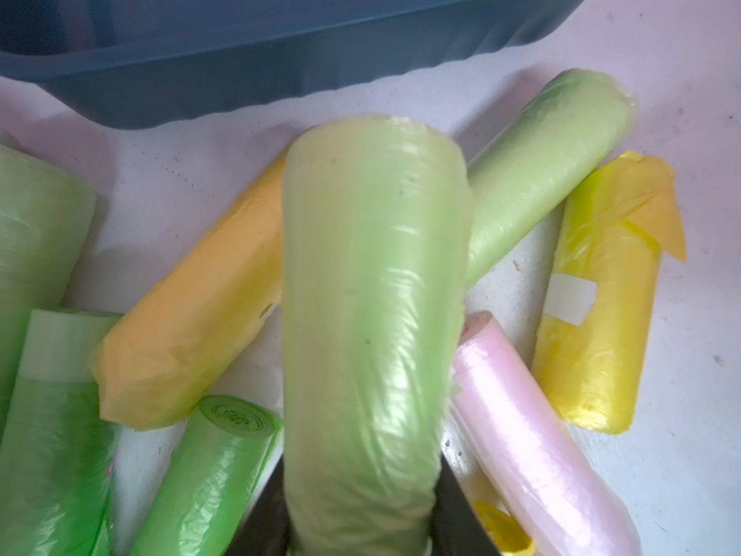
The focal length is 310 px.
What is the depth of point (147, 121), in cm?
17.5
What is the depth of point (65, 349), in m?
0.135
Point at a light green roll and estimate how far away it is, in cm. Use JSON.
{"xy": [577, 120], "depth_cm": 17.1}
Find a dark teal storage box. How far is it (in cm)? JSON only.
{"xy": [144, 62], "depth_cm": 12.2}
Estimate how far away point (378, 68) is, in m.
0.187
